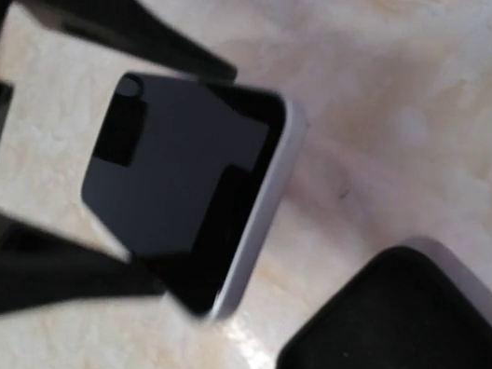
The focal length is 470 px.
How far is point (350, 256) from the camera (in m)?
0.184
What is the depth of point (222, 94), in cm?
15.4
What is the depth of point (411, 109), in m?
0.181
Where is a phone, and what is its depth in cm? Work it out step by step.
Position in the image: (193, 159)
Opposite edges: (152, 271), (220, 83)
Apparent size = √((220 − 152)² + (271 − 83)²) = 200 px
Actual size ≈ 6.9 cm
Depth = focal length × actual size ÷ apparent size = 470 × 6.9 ÷ 200 = 16.2 cm
